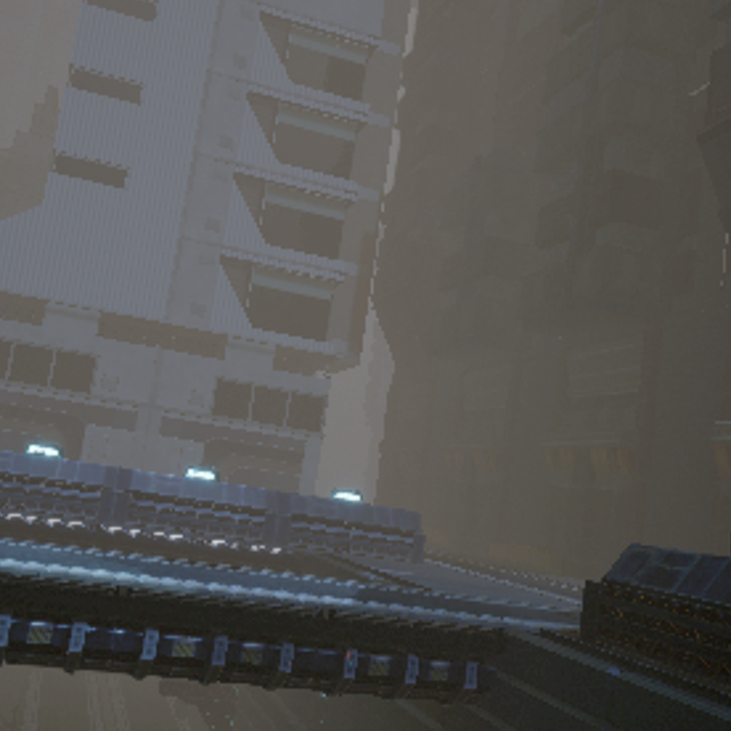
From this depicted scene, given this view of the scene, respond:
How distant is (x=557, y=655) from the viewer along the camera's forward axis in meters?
16.2

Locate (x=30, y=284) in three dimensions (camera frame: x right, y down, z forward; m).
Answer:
(-21.73, -5.17, 53.30)

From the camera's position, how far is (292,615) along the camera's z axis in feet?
53.6

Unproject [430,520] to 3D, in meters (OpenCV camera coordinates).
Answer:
(4.23, 10.70, 58.39)

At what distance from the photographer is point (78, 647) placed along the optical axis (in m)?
15.0

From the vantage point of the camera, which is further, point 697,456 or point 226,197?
point 226,197

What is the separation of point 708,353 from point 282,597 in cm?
2600

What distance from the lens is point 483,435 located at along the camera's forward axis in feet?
166

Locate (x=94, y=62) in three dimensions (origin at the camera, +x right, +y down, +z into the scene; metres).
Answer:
(-18.39, -20.28, 56.24)

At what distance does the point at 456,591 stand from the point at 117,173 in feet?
140

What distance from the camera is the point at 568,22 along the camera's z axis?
46593 millimetres

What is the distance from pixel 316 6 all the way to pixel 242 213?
1664cm

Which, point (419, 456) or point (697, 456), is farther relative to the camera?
point (419, 456)

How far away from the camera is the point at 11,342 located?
52.8 m

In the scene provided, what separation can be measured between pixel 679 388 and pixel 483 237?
17.8m

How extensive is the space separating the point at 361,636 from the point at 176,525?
1497cm

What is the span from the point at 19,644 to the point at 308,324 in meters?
45.8

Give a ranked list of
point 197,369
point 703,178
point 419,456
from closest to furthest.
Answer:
point 703,178, point 197,369, point 419,456

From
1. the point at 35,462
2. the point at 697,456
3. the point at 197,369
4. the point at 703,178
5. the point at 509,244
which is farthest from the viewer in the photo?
the point at 197,369

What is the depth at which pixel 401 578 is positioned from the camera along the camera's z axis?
24.8 metres

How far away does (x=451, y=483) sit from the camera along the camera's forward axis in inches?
2185

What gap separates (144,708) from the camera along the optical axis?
164ft

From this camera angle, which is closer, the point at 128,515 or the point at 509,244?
the point at 128,515
